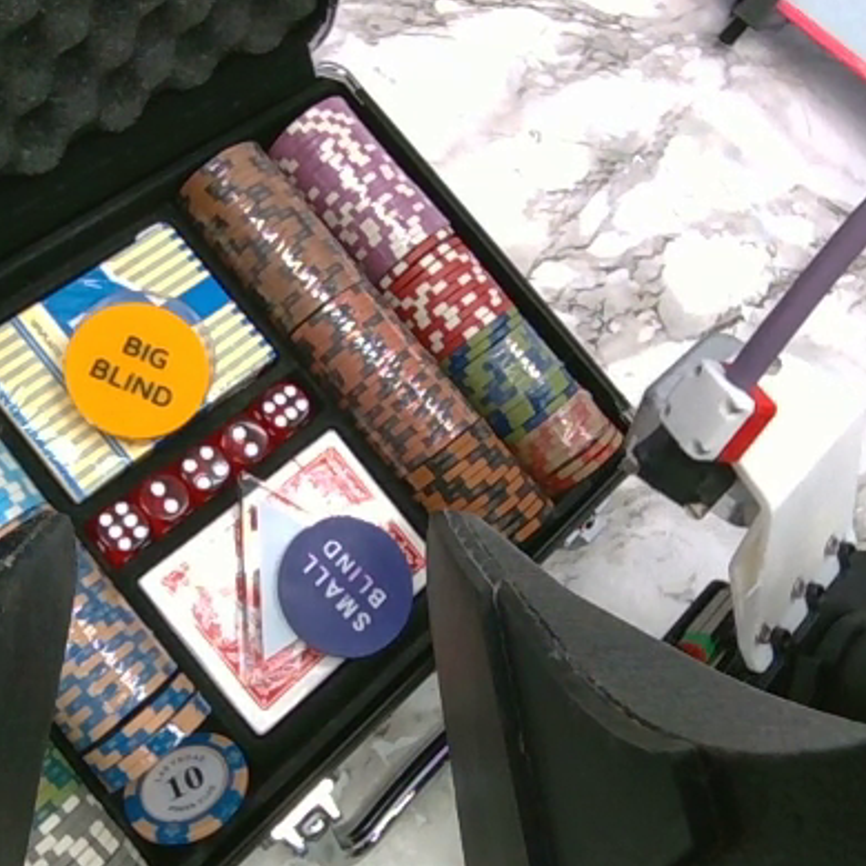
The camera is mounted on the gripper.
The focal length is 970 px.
1. Not the length, the width: how wide is the orange button? Give it in millimetres. Reply in plain English.
Around 48 mm, I'd say.
2. i need the depth for the orange button
Give it in millimetres. Reply in plain English.
It's 324 mm away.
